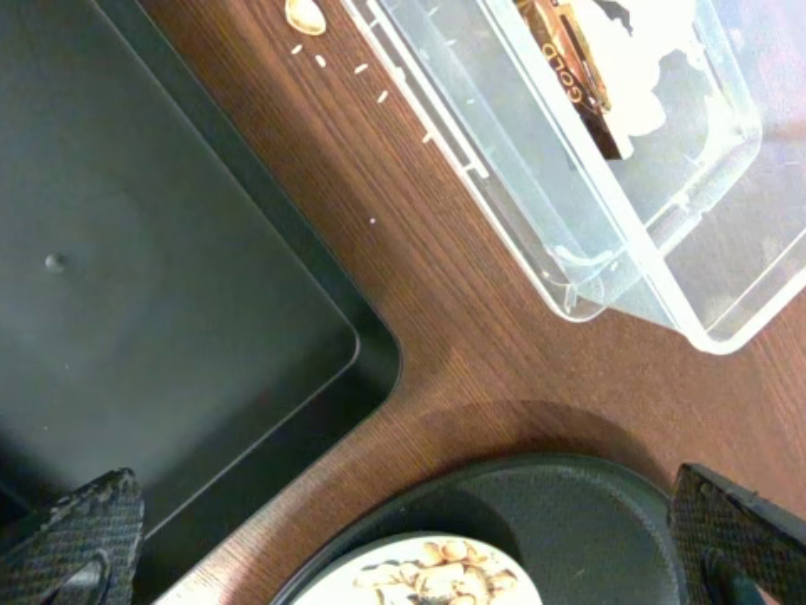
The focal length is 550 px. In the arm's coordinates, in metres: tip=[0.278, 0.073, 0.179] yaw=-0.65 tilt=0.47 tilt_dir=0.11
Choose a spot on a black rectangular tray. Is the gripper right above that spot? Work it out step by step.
Black rectangular tray: at (128, 321)
Where the gripper would land: (276, 322)
Gap right in the image ≈ -0.067 m
Gap up in the image ≈ 0.003 m
Image right, in the arm's axes = (cos(yaw), sin(yaw)) = (cos(-0.65), sin(-0.65)) = (0.796, -0.605)
Image up, in the arm's axes = (-sin(yaw), cos(yaw)) = (0.605, 0.796)
Move = gap right × image right + gap up × image up = -0.067 × (0.796, -0.605) + 0.003 × (0.605, 0.796) = (-0.052, 0.043) m
Target = tip + move = (0.278, 0.073) + (-0.052, 0.043) = (0.226, 0.116) m
Distance to move = √((-0.052)² + 0.043²) = 0.067 m
Lined up (within 0.02 m)? 0.067 ≥ 0.02, so no
